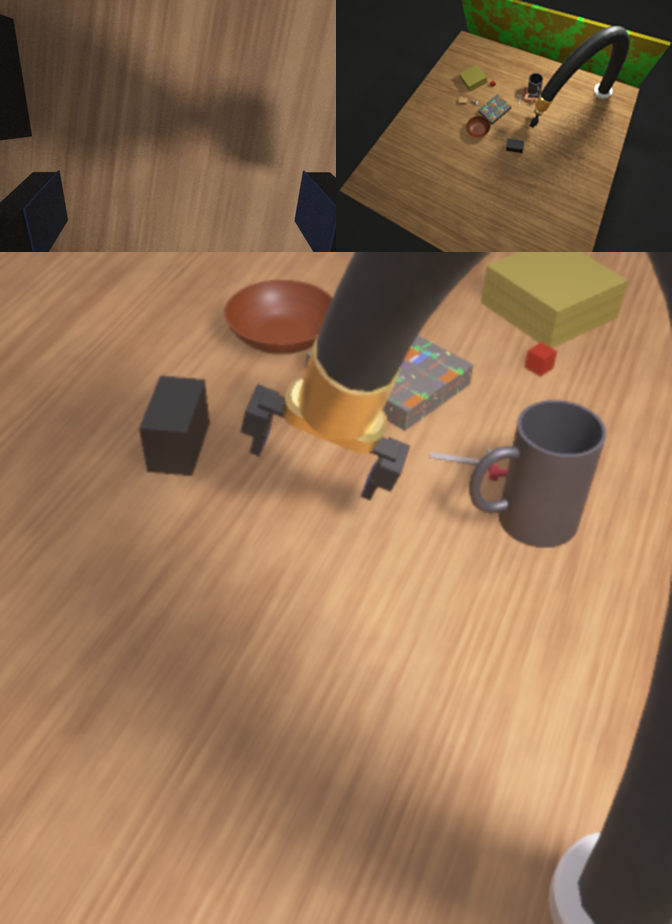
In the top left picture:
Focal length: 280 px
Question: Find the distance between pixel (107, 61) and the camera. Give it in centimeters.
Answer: 17.1 centimeters or so.

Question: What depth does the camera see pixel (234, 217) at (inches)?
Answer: Its depth is about 6.0 inches.

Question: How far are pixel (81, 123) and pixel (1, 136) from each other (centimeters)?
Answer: 4.6 centimeters or so.

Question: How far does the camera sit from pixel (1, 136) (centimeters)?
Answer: Approximately 17.2 centimeters.

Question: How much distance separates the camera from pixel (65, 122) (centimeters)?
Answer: Pixel (65, 122) sits about 18.4 centimeters away.

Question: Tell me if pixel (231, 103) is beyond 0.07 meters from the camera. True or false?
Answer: true

